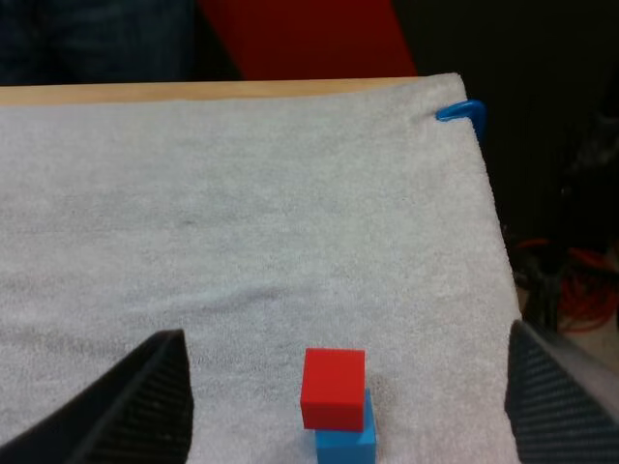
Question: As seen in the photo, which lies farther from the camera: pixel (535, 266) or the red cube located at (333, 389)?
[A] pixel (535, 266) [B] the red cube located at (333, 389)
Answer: [A]

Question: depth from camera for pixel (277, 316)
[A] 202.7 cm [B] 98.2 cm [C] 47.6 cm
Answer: [C]

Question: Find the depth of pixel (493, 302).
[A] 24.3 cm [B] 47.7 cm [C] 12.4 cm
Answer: [B]

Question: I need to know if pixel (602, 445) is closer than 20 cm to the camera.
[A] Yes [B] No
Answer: [A]

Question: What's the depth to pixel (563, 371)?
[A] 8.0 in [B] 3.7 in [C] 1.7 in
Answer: [B]

